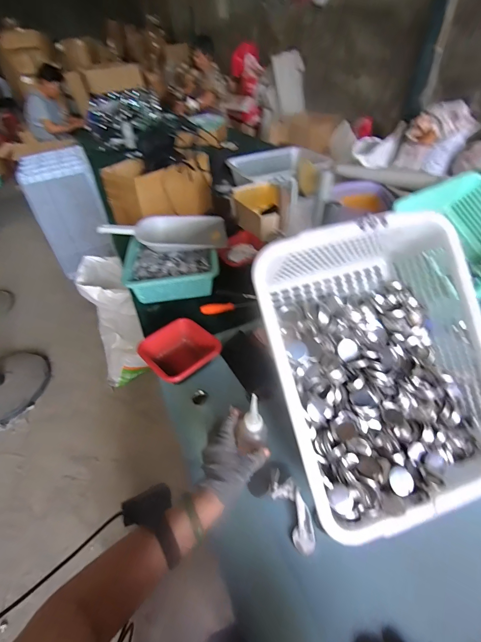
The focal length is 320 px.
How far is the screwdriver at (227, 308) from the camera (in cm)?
88.6
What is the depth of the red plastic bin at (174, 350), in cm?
74.8
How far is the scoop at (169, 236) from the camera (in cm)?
101.6
